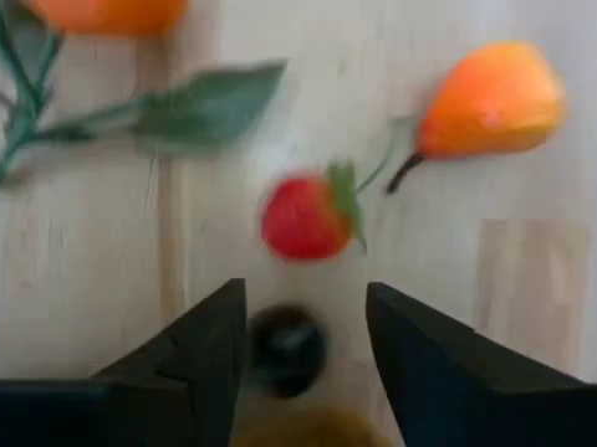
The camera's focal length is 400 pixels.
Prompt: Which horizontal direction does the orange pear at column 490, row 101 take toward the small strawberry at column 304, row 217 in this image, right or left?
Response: left

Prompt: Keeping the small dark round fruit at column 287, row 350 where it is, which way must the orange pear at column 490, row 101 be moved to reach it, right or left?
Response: left

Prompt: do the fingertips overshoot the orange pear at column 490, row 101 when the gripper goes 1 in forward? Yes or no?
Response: yes

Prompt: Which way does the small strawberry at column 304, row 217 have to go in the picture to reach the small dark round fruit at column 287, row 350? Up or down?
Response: down

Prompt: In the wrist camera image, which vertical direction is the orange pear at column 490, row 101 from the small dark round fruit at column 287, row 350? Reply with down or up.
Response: up

